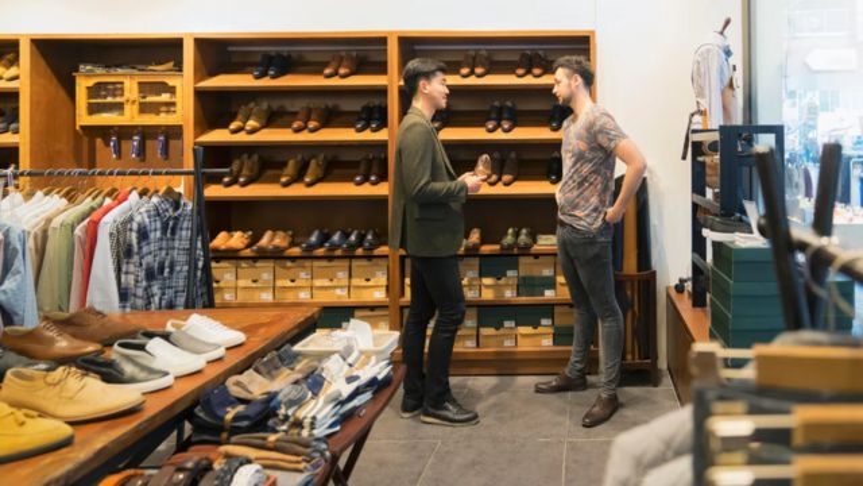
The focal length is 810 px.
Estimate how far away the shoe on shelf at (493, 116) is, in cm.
478.5
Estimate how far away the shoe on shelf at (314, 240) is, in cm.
475.4
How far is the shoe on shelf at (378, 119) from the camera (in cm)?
484.0
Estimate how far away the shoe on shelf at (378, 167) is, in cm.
486.3
